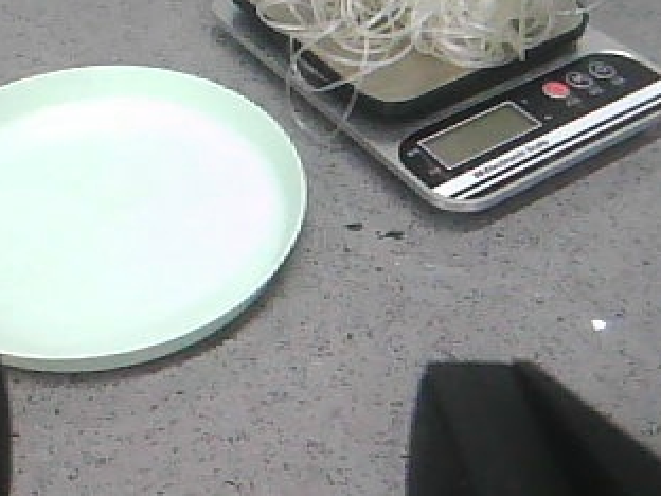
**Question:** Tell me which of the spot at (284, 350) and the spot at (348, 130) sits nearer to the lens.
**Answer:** spot at (284, 350)

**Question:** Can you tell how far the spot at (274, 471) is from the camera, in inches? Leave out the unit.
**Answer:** 14.4

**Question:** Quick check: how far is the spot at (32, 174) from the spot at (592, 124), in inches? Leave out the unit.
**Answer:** 9.9

